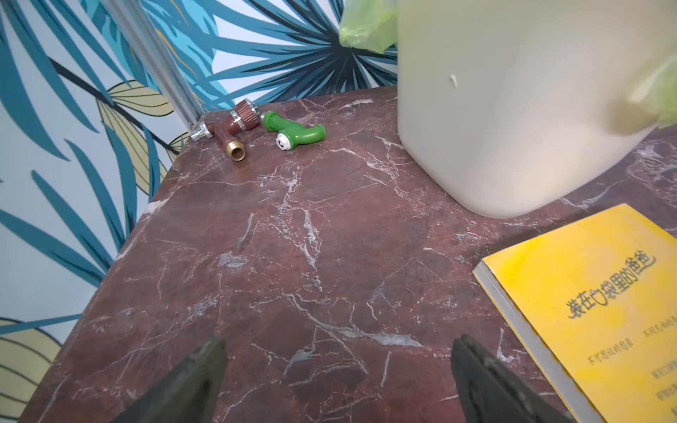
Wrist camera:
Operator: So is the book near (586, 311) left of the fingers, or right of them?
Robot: Right, as far as I can tell.
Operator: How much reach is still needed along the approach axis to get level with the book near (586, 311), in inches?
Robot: It's 2.0 inches.
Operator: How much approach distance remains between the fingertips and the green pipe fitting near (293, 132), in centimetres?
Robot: Around 27.1 centimetres forward.
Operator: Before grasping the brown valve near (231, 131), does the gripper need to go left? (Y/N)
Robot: Y
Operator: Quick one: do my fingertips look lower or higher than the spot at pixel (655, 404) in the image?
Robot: In the image, the fingertips appear higher than the spot at pixel (655, 404).
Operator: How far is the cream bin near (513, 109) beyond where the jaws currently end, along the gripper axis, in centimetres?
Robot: Close to 10.0 centimetres.
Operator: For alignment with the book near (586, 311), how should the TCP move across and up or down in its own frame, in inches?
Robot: In the end effector's frame, pointing the fingers straight at the book near (586, 311) calls for a shift of 6.7 inches right and 1.6 inches down.
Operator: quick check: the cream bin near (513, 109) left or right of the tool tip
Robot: Right, that's it.
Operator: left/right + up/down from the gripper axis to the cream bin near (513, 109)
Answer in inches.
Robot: Move the gripper 4.4 inches right and 2.9 inches up.
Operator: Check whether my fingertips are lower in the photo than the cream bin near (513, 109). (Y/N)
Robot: Y.
